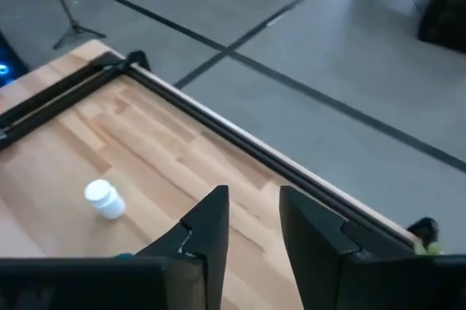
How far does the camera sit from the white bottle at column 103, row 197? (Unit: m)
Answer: 0.422 metres
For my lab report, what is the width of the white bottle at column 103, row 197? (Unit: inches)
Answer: 1.6 inches
